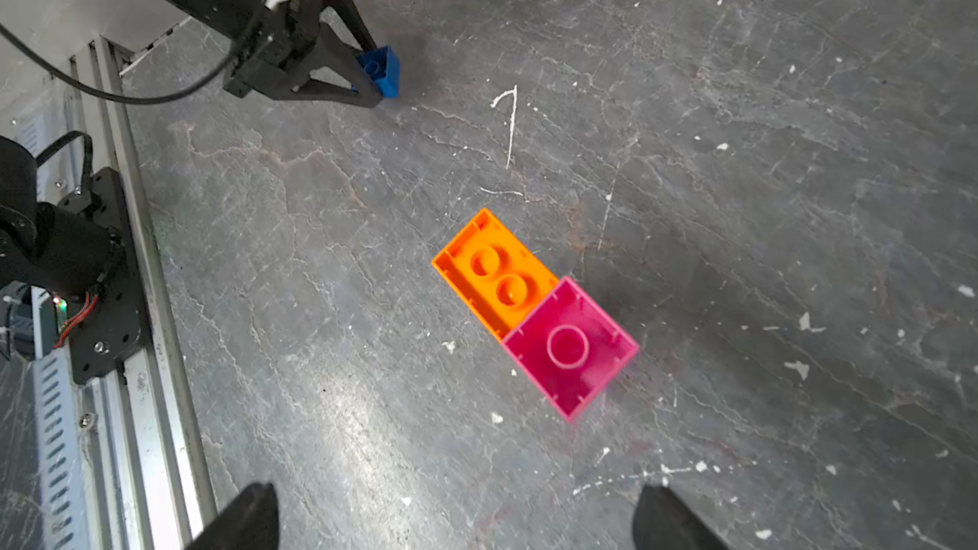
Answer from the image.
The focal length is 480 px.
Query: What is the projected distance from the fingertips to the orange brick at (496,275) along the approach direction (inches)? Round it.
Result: approx. 4 inches
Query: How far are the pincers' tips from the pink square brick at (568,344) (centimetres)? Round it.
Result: approx. 7 centimetres
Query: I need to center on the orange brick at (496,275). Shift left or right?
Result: right
